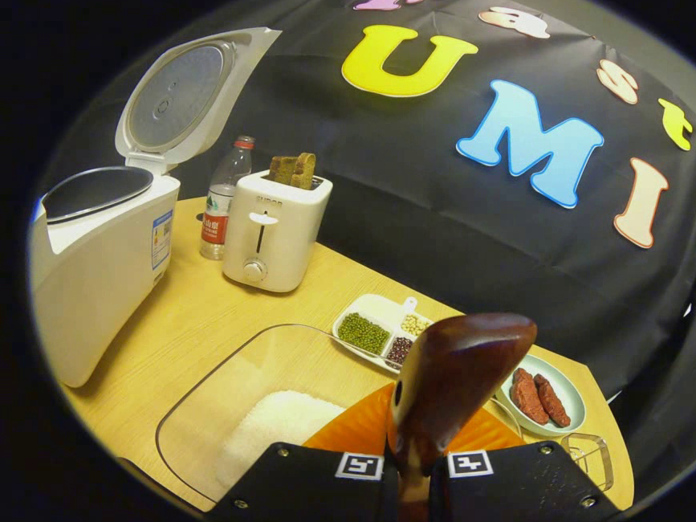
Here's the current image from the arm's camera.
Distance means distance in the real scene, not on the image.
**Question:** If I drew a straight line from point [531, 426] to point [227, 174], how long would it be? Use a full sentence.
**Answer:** distance from point [531, 426] to point [227, 174] is roughly 56.5cm

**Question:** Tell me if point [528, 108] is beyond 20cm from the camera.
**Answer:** yes

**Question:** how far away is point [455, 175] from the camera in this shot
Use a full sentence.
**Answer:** Seen from the camera, point [455, 175] lies at a depth of 50.9cm.

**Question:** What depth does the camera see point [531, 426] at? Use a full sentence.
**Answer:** From where the picture was taken, point [531, 426] is about 19.6cm away.

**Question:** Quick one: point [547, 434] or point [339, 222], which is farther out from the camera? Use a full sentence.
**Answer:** Checking point [339, 222] against point [547, 434], the farther from the camera turns out to be point [339, 222].

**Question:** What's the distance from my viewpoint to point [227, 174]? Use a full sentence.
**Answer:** In this image, the depth of point [227, 174] is roughly 32.4cm.

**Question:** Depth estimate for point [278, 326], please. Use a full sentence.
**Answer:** The depth at point [278, 326] is 30.6cm.

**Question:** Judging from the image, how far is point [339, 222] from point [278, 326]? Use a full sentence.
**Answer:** As the crow flies, point [339, 222] to point [278, 326] is 36.9cm.

